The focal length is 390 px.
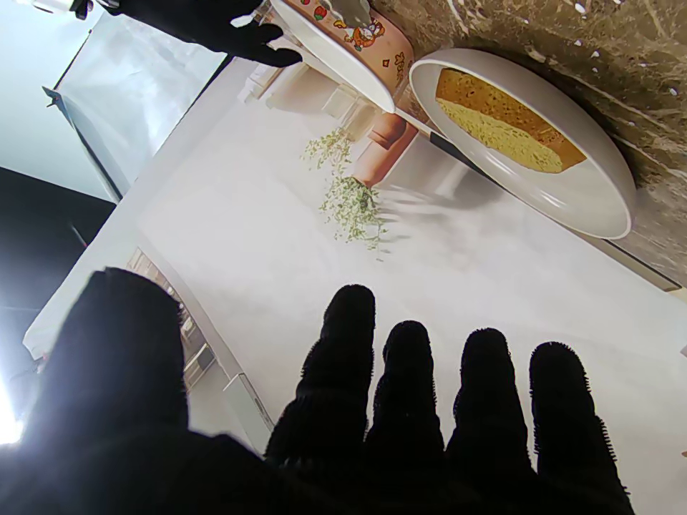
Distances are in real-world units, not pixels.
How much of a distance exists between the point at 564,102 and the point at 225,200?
87.6 cm

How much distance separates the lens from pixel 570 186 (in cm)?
37.6

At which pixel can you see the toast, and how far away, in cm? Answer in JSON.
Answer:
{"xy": [506, 122], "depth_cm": 30.7}

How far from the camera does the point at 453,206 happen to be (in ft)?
2.380

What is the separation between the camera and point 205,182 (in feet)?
3.489

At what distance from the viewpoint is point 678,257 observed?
38.4cm

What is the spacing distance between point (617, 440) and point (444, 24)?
0.583 meters

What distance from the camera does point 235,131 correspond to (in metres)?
1.066

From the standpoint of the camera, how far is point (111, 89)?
6.225ft

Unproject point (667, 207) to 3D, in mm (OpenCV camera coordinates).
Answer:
(282, -44, 314)

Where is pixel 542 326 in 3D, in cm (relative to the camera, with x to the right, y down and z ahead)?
(32.1, 11.2, 60.1)

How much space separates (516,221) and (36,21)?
222.4 centimetres

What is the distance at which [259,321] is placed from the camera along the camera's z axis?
2.879 ft

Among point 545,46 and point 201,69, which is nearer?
point 545,46

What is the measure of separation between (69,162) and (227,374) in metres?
2.306

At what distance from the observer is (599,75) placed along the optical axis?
23.7 cm

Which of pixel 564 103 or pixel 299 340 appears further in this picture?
pixel 299 340

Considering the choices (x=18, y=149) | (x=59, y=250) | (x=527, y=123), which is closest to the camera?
(x=527, y=123)
